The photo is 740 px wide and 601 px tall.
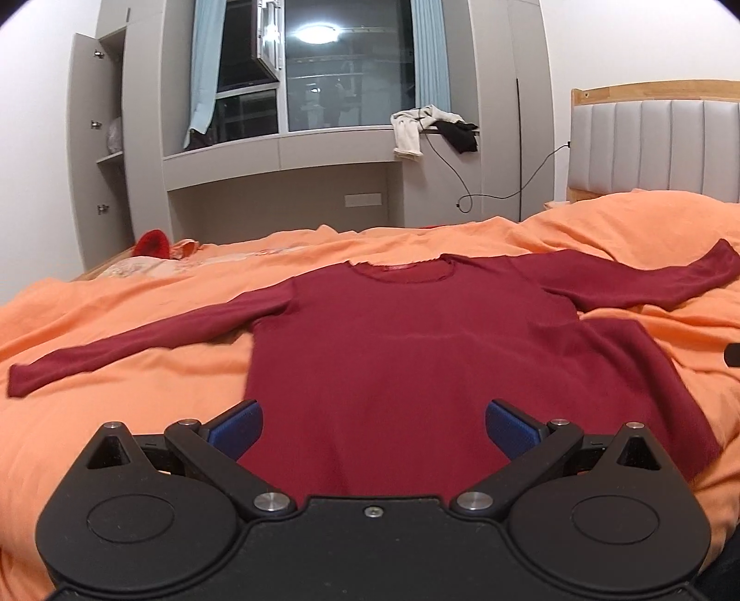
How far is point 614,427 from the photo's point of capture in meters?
0.209

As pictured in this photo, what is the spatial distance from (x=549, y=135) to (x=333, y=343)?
218.1cm

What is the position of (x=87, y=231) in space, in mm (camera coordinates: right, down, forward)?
(-1702, -518, 1462)

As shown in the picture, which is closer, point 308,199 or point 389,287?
point 389,287

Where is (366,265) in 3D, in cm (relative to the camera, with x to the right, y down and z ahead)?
(-1.8, -9.5, 60.2)

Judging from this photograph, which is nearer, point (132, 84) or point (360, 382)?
point (360, 382)

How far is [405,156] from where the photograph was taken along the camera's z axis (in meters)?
1.748

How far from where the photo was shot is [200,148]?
1.725 metres

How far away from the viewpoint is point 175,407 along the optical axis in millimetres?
250

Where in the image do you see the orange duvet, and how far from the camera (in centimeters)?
(139, 370), 30.6 centimeters

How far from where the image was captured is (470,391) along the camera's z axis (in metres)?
0.260

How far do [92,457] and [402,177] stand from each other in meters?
1.961

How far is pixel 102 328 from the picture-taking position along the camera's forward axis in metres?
0.420

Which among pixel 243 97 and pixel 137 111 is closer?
pixel 137 111

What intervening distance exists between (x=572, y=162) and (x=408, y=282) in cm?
143.3

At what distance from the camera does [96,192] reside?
1502 mm

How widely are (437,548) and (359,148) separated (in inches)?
76.32

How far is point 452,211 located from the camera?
75.75 inches
